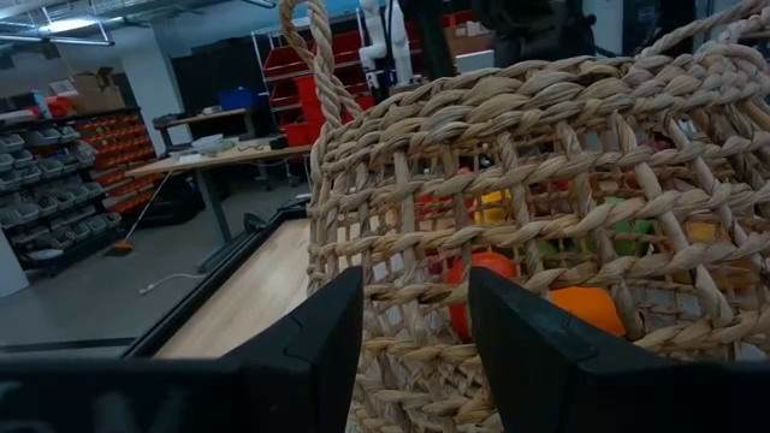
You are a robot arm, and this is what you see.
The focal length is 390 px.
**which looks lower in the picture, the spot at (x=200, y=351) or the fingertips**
the spot at (x=200, y=351)

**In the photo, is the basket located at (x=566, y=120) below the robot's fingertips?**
no

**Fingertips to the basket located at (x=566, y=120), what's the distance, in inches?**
4 in

